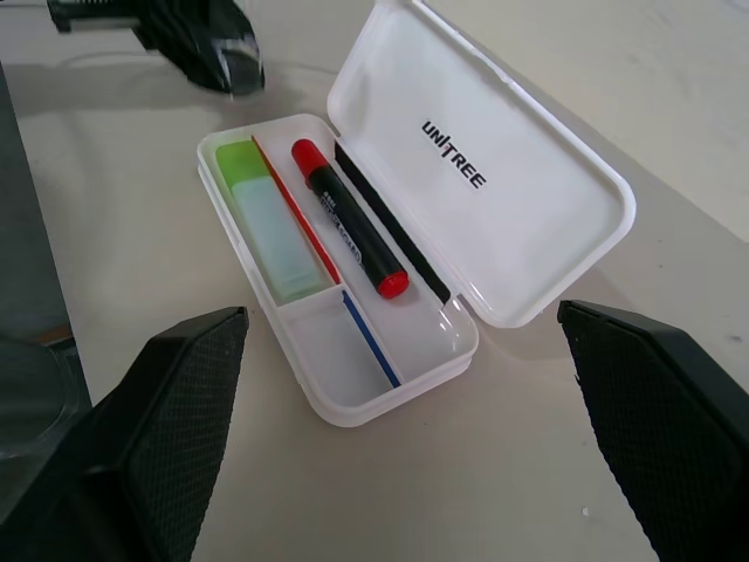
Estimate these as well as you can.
(1) Estimate the green marker at 282,252's real width, not how big it looks in the image.
Solution: Something like 1.1 inches.
(2) Estimate the red marker at 365,242's real width, not how big it looks in the image.
Solution: Something like 0.7 inches.
(3) So how far away from us is the green marker at 282,252 in this picture?
Solution: It's roughly 10.2 inches from the lens.
